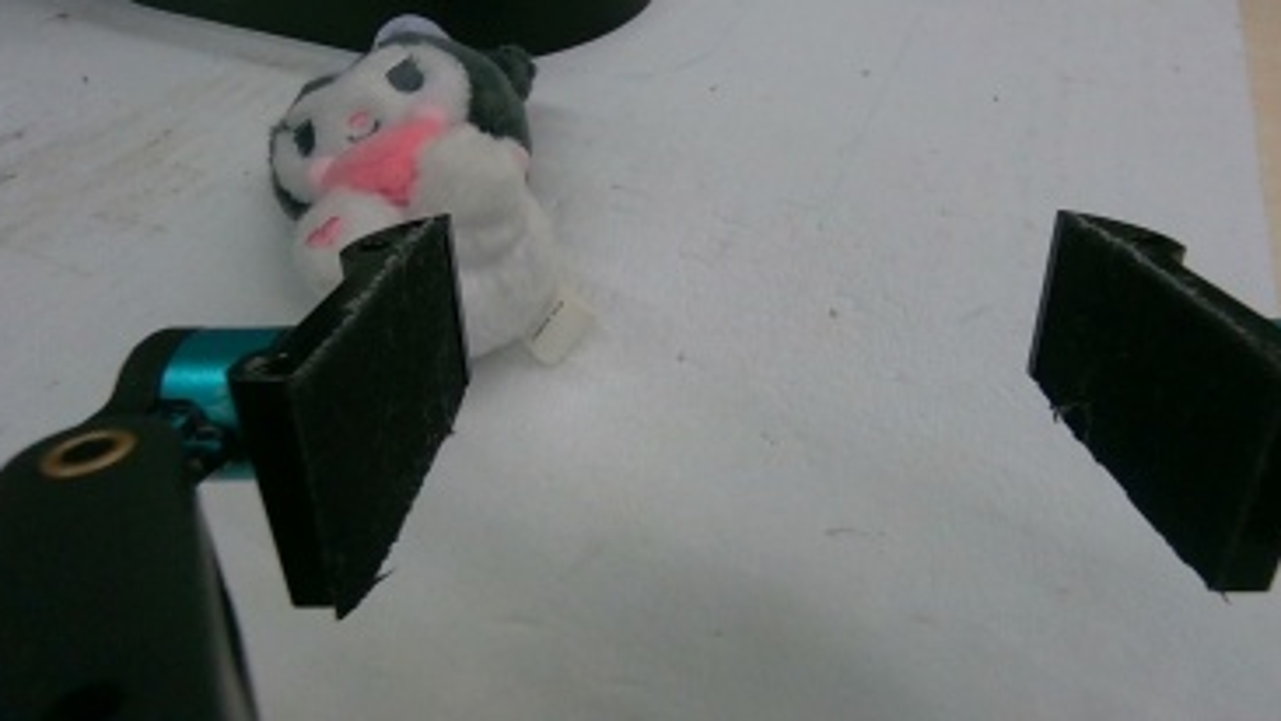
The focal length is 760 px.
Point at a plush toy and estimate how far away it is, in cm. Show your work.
Position in the image: (404, 131)
Endpoints: (300, 226), (523, 180)
Size in the image = sqrt((523 - 300)^2 + (226 - 180)^2) = 228 px
Physical size: about 4.5 cm
Distance = focal length * physical size / size in the image = 760 * 4.5 / 228 = 15.0 cm
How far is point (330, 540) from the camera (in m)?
0.071
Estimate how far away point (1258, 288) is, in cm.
19.9
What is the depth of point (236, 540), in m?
0.154
